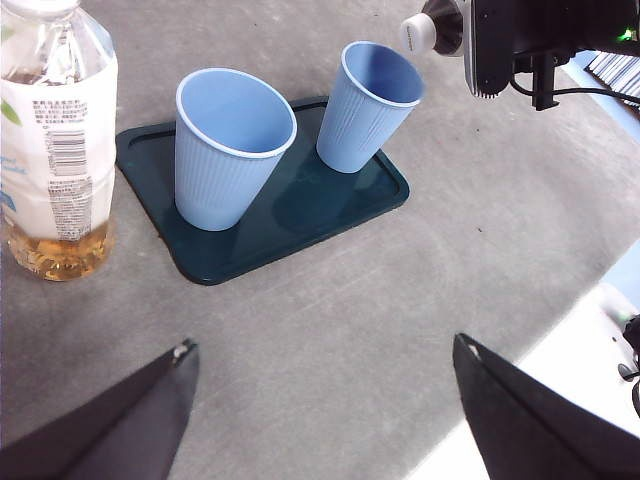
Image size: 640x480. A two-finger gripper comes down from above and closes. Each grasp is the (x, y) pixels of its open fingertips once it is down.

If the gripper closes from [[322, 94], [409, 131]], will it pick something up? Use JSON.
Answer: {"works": true}

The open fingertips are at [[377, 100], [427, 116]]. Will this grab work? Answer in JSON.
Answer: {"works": true}

